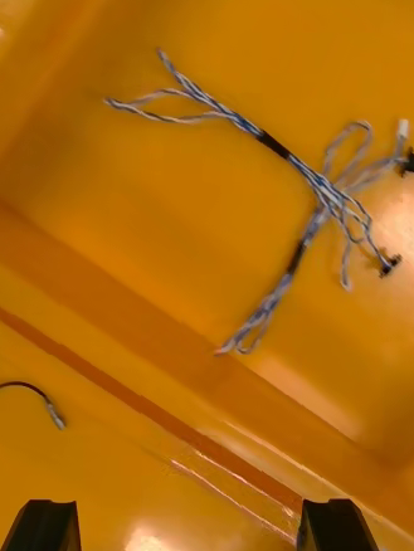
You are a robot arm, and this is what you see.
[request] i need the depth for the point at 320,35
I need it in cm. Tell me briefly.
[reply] The depth is 24.7 centimeters.
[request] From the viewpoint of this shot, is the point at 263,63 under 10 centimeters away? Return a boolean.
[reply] false
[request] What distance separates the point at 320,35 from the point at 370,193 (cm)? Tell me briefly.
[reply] My estimate is 8.4 centimeters.
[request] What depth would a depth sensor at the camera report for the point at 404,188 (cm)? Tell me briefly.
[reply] It's about 27.0 centimeters away.
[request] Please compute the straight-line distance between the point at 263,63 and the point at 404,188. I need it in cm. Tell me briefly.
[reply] It's about 10.0 centimeters.
